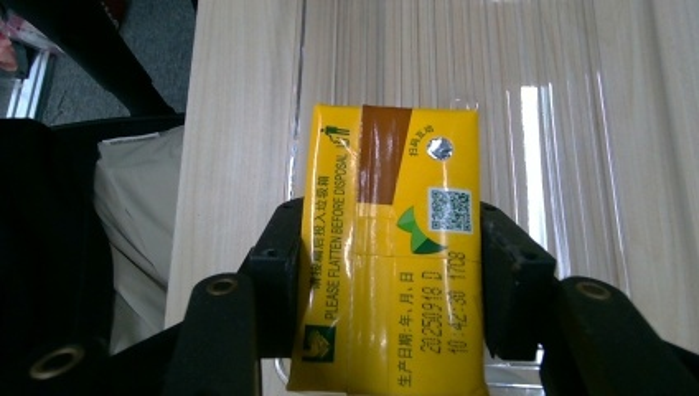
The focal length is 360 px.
Measured from the camera, the carton at pixel (388, 248) is 0.081 metres away.
Out of the surface at (121, 330) and the surface at (620, 254), the one further from the camera is the surface at (121, 330).
The distance from the camera to the surface at (365, 203) is 0.084 metres.
Measured from the camera, the closer of the surface at (32, 190) and the surface at (551, 319) is the surface at (551, 319).
Measured in 3D, the distance from the surface at (549, 368) to the surface at (551, 319) is 0.009 metres.
In camera coordinates, the surface at (549, 368) has a depth of 0.067 metres.
